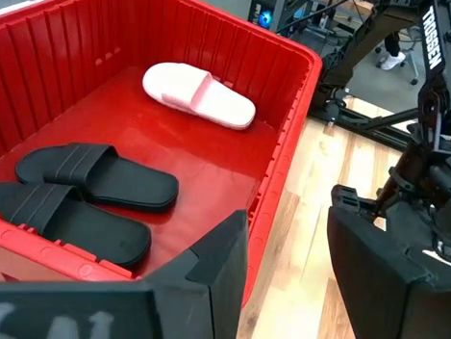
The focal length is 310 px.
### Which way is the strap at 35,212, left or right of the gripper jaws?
Left

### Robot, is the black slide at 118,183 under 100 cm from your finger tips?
Yes

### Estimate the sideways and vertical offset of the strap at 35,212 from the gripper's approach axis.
30.1 cm to the left, 13.1 cm down

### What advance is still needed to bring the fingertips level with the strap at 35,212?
~25.3 cm

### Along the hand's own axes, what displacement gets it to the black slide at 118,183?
23.9 cm to the left, 13.4 cm down, 35.6 cm forward

